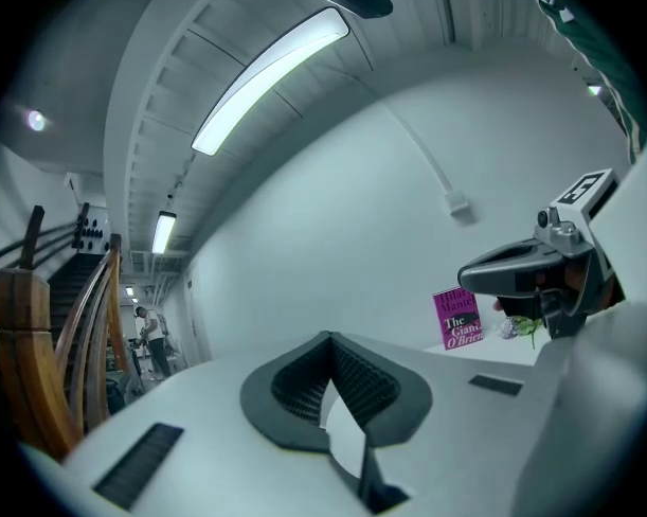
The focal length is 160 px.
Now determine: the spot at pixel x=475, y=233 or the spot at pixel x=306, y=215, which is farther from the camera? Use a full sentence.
Given the spot at pixel x=475, y=233 and the spot at pixel x=306, y=215, the farther one from the lens is the spot at pixel x=306, y=215.
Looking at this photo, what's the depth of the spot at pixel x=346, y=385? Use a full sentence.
The camera sees the spot at pixel x=346, y=385 at a depth of 8.2 centimeters.
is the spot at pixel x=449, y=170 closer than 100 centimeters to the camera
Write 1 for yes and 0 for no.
1
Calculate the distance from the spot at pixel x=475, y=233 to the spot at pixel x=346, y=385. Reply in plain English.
Straight-line distance, the spot at pixel x=475, y=233 to the spot at pixel x=346, y=385: 79.7 centimeters.
